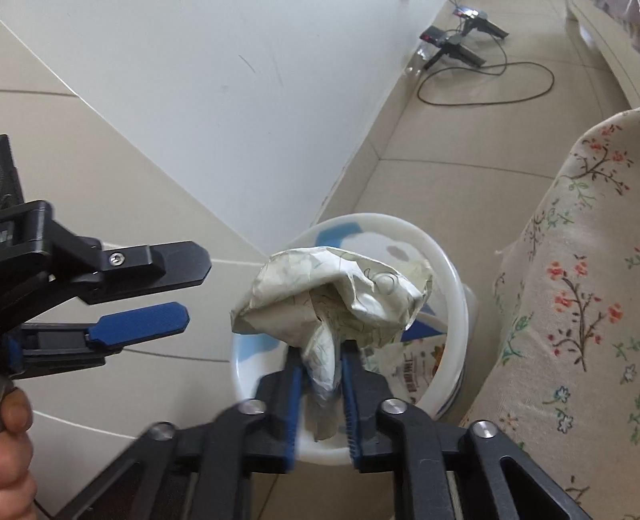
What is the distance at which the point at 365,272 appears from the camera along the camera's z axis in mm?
108

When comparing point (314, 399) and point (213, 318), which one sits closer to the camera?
point (314, 399)

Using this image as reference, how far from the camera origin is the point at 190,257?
121 mm

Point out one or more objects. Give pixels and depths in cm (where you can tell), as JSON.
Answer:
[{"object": "crumpled paper wad", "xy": [332, 296], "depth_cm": 10.8}, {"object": "bin", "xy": [448, 272]}]

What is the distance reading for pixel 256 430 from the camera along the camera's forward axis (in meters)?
0.066

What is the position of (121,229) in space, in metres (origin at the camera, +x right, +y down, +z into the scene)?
(-0.206, -0.044, 0.220)

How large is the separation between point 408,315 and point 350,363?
0.032 metres

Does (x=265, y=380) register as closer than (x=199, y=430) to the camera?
No

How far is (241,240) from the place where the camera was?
1.193 feet

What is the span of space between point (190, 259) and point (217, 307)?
0.241 m

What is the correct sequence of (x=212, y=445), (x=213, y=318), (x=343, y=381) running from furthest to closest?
(x=213, y=318) > (x=343, y=381) > (x=212, y=445)

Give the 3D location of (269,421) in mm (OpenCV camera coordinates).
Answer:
(-14, 46, 69)

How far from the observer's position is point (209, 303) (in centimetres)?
33.3

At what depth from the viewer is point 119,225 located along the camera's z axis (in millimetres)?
216

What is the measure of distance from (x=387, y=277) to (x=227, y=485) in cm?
9.4

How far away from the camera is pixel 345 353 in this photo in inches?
3.98

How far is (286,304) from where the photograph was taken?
105mm

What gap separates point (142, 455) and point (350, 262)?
3.98 inches
